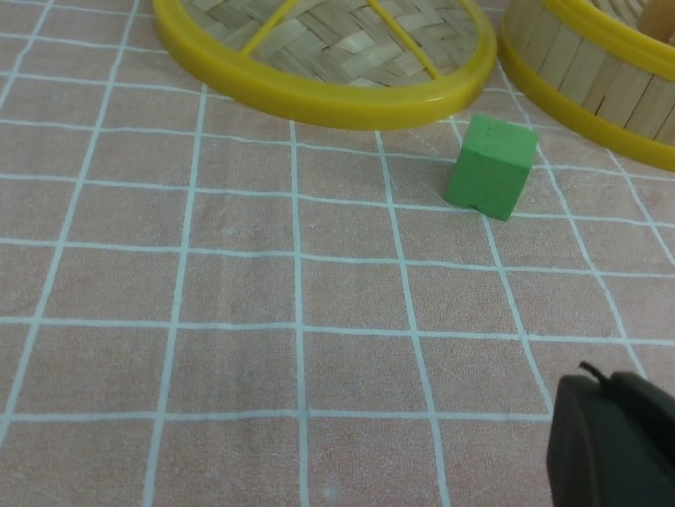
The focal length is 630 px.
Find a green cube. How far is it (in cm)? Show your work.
Location: (496, 159)
Edge pixels: (477, 210), (508, 124)
Apparent span = sqrt((508 - 477)^2 + (210 - 124)^2) = 91 px
True span: about 4.5 cm
Depth = focal length * true span / apparent span = 630 * 4.5 / 91 = 31.2 cm
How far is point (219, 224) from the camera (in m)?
0.28
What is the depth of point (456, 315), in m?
0.27
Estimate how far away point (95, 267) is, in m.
0.25
